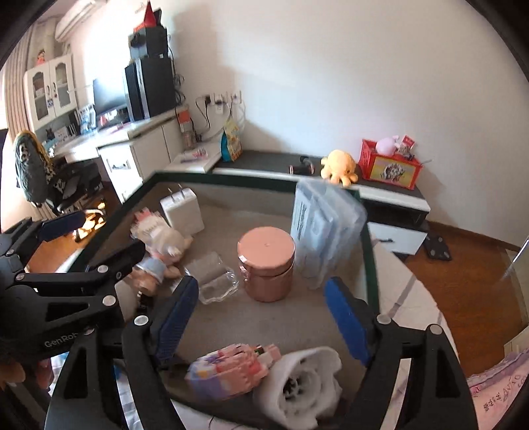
Input: Rotate the picture 90 degrees anticlockwise: which edge, top or bottom, is the white charger now closer to?
A) bottom
B) top
Output: A
Input: Which edge of the image, right or left, should be trimmed inward to remove the copper jar while keeping the white charger?
A) left
B) right
Output: B
